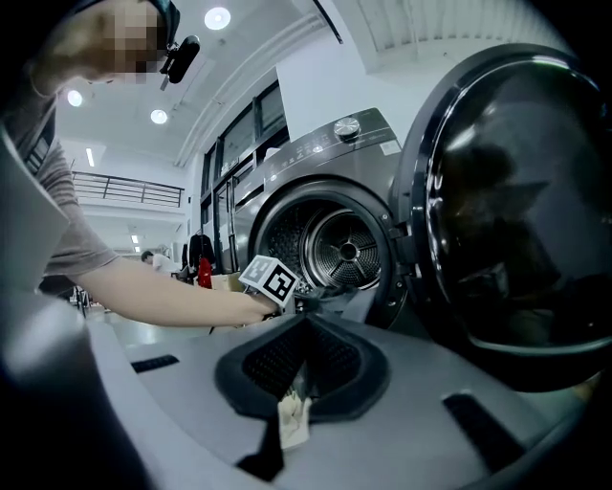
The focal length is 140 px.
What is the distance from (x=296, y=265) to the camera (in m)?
0.81

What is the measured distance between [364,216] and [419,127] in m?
0.20

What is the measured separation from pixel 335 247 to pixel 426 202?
0.67 meters

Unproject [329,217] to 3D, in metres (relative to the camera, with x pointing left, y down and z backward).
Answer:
(-0.140, -0.142, -0.821)

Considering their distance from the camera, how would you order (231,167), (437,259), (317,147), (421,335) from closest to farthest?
(437,259)
(421,335)
(317,147)
(231,167)

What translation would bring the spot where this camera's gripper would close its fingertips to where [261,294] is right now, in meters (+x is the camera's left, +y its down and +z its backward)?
(0.071, 0.040, -0.137)

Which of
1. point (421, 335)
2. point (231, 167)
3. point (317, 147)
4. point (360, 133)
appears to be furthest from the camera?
point (231, 167)

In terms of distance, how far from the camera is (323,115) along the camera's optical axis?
50.35 inches

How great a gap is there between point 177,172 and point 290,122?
16.909 feet

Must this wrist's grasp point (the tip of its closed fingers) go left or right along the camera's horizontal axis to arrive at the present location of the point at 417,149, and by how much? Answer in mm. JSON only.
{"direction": "right", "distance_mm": 171}

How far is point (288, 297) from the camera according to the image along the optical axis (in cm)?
25.6

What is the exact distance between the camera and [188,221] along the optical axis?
344.0 centimetres

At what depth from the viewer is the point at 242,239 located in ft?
1.63

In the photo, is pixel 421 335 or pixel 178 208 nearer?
pixel 421 335

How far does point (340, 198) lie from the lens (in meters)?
0.33

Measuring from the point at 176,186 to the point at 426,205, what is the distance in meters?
6.24

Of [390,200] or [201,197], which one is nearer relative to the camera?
[390,200]

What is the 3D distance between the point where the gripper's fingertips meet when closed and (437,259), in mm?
170

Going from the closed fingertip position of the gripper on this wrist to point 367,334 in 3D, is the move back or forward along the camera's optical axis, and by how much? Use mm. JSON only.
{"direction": "back", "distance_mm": 37}

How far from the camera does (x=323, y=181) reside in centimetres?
34.7

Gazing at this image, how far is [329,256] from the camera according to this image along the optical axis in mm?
829

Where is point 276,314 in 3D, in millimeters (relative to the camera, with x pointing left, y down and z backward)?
(54, 137, -254)

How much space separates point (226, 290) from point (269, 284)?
1160 mm

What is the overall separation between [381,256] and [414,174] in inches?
6.73

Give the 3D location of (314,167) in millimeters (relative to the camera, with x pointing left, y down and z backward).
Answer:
(-23, -189, -342)

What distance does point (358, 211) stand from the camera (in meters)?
0.31

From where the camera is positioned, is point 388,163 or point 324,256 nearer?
point 388,163
